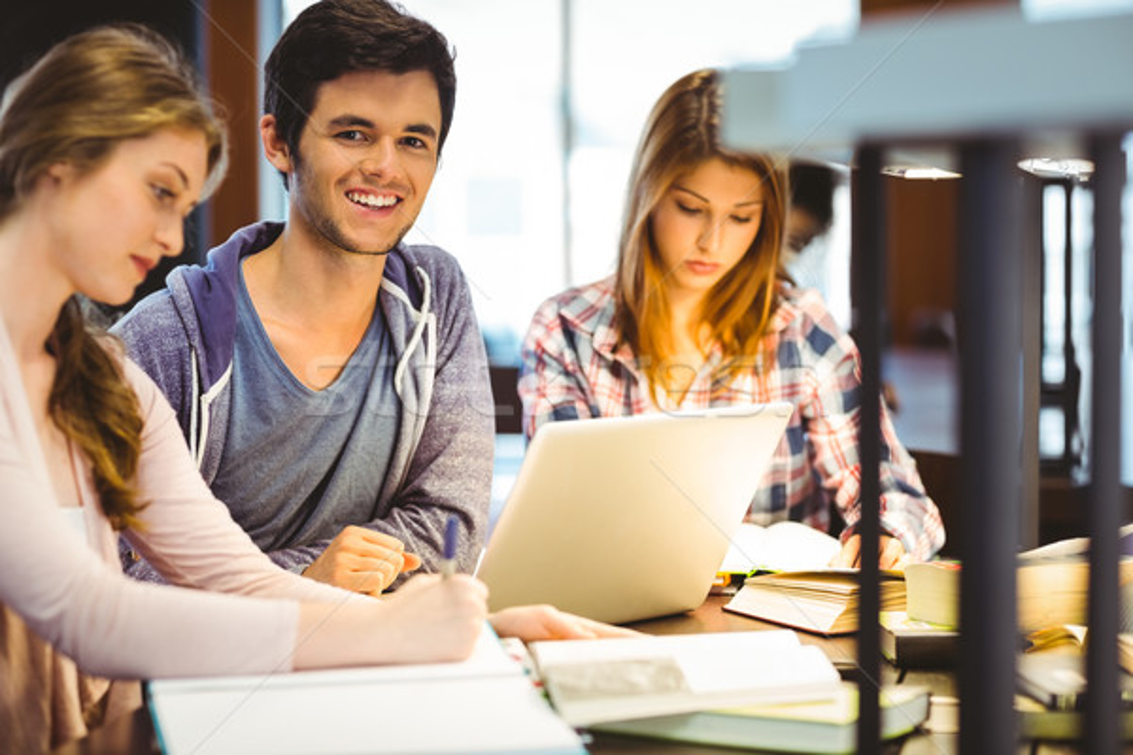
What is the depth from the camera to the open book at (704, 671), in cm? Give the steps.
Opposite edges: (543, 687), (838, 671)
Physical span parallel to the image plane ≈ 22.8 cm
Apparent span = √((838 − 543)² + (687 − 671)²) = 295 px
Focal length ≈ 2500 px
Depth = focal length × physical span ÷ apparent span = 2500 × 22.8 ÷ 295 = 193.2 cm
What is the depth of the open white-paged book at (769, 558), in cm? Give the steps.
Opposite edges: (714, 579), (840, 548)
Physical span parallel to the image plane ≈ 12.4 cm
Apparent span = √((840 − 714)² + (579 − 548)²) = 130 px
Depth = focal length × physical span ÷ apparent span = 2500 × 12.4 ÷ 130 = 238.5 cm
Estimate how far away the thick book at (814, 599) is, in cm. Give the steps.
Opposite edges: (724, 605), (906, 605)
Physical span parallel to the image plane ≈ 15.7 cm
Apparent span = 906 − 724 = 182 px
Depth = focal length × physical span ÷ apparent span = 2500 × 15.7 ÷ 182 = 215.7 cm
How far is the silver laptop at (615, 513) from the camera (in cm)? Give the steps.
Opposite edges: (492, 606), (789, 406)
Physical span parallel to the image plane ≈ 30.0 cm
Apparent span = √((789 − 492)² + (606 − 406)²) = 358 px
Depth = focal length × physical span ÷ apparent span = 2500 × 30.0 ÷ 358 = 209.5 cm
